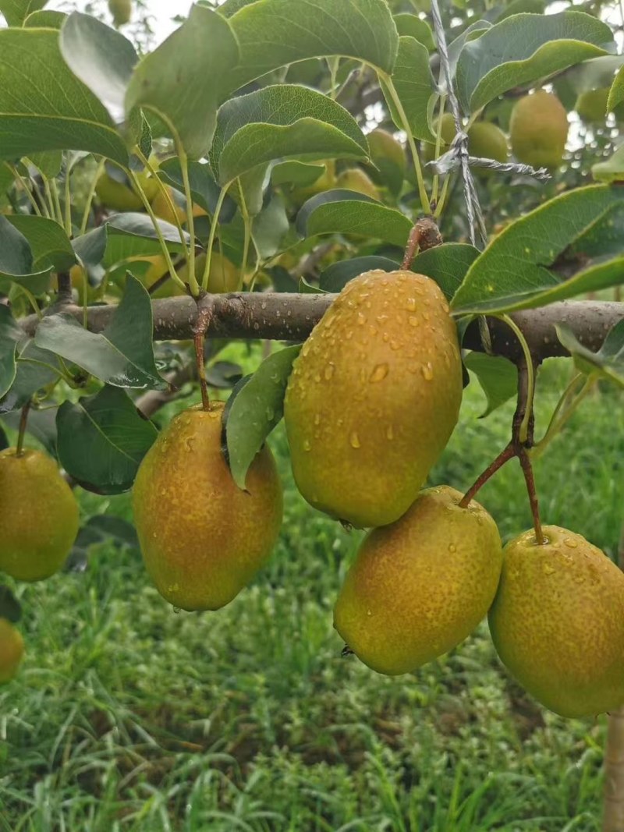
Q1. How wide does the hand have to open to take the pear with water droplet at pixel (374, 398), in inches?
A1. ~2.5 in

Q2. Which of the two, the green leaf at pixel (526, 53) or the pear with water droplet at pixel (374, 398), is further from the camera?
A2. the green leaf

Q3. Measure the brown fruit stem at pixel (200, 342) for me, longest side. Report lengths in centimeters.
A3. ~4.8 cm

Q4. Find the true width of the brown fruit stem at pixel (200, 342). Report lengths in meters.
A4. ~0.004 m

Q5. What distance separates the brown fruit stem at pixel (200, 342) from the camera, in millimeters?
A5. ~494 mm

